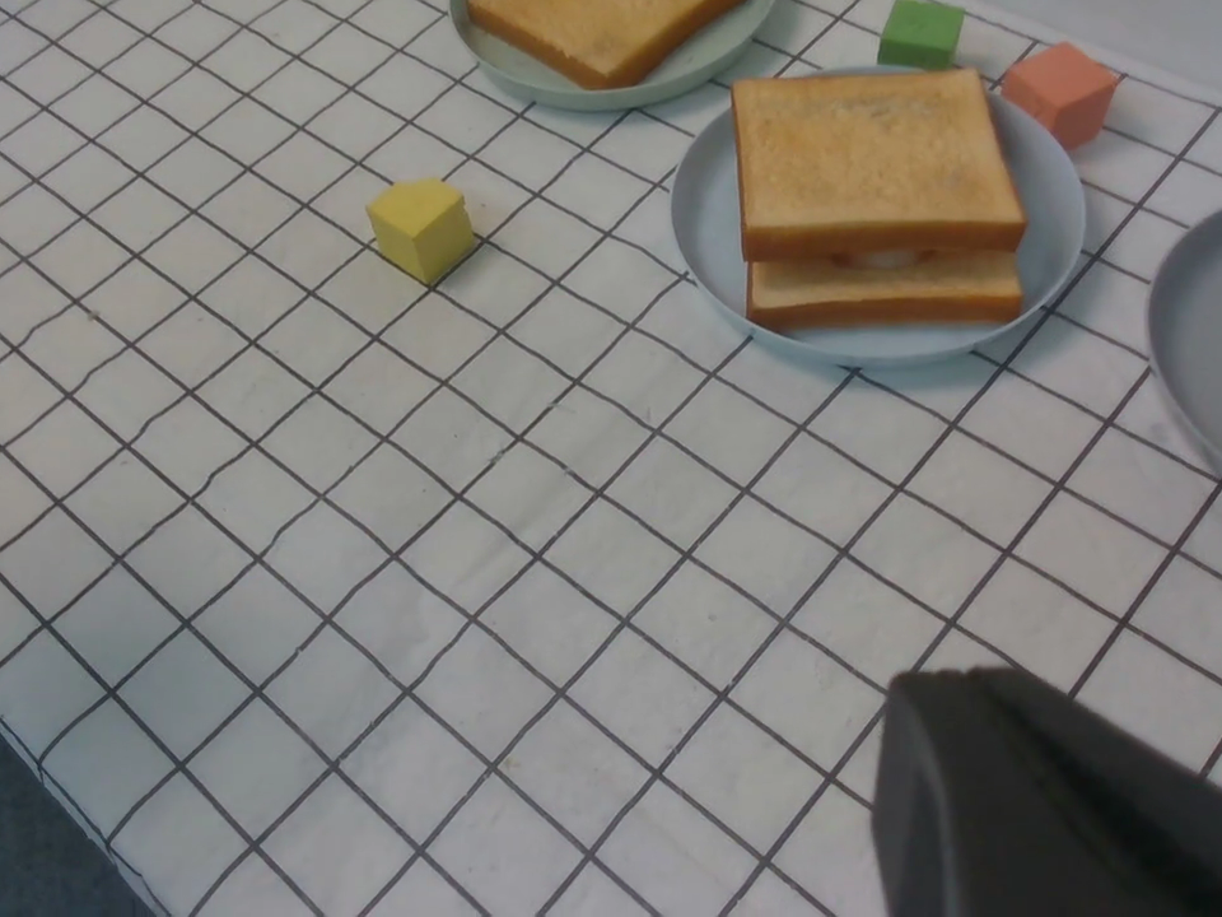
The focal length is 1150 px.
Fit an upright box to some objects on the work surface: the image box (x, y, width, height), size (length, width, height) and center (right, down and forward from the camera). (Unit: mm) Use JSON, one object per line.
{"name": "yellow block", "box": [367, 178, 107, 107], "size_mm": [38, 37, 34], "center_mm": [-95, -113, 574]}

